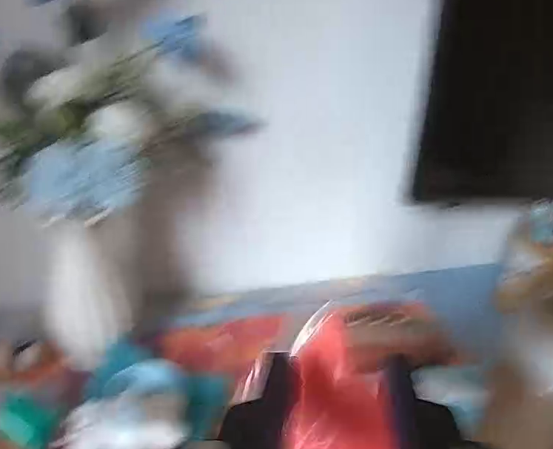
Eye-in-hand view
Question: distance camera the spot at pixel (520, 39)
A: 0.444 m
B: 0.234 m
Answer: A

Question: How far is the spot at pixel (103, 151) away from the spot at pixel (280, 378)?
A: 0.298 m
B: 0.652 m
Answer: A

Question: Which is farther from the spot the photo was taken from, the spot at pixel (344, 47) or the spot at pixel (280, 378)?
A: the spot at pixel (280, 378)
B: the spot at pixel (344, 47)
Answer: B

Question: Can you estimate how far the spot at pixel (93, 22) is from the spot at pixel (520, 39)?
A: 0.128 m
B: 0.465 m
C: 0.887 m
D: 0.244 m
Answer: B

Question: Depth to the spot at pixel (93, 22), please.
A: 0.187 m
B: 0.088 m
C: 0.397 m
Answer: C

Question: How far is the spot at pixel (498, 173) from me, looking through this camera?
A: 0.512 m
B: 0.766 m
Answer: A

